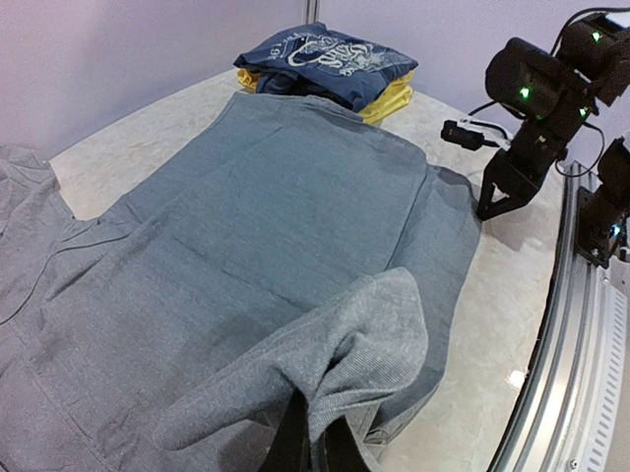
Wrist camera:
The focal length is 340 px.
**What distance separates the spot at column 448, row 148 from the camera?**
20.3 inches.

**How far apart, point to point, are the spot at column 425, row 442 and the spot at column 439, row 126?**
20.3 inches.

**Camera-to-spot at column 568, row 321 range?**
12.2 inches.

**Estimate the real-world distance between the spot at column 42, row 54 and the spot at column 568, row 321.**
32.1 inches.

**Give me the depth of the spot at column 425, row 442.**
9.0 inches.

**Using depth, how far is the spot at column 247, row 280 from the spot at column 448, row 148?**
15.7 inches.

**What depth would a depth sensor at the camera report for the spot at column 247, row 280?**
12.3 inches.

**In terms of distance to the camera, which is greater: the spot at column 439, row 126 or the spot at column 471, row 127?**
The spot at column 439, row 126.

